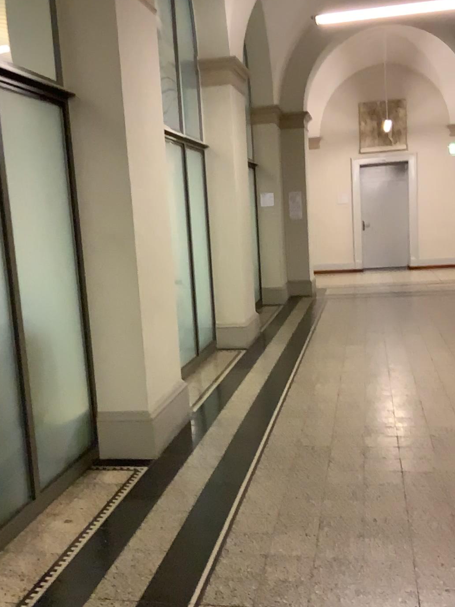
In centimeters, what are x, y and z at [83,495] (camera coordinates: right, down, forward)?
(-77, 102, 373)

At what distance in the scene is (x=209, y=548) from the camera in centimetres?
302

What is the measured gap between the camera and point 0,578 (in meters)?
2.85

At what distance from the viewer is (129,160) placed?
4.19 meters

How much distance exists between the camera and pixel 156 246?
4508 millimetres

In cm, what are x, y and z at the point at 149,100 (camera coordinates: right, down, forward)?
(-49, -128, 449)

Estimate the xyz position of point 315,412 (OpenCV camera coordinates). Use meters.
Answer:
(0.61, 0.76, 4.89)

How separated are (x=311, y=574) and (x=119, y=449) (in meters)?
1.79

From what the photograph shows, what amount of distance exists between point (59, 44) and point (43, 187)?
851mm

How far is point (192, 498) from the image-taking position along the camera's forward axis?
141 inches

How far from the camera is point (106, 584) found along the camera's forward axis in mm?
2754

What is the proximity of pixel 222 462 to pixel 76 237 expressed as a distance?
5.21 feet

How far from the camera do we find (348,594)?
2588 mm

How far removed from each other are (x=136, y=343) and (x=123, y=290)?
33cm

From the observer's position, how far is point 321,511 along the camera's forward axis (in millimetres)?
3318

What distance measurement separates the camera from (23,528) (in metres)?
3.32
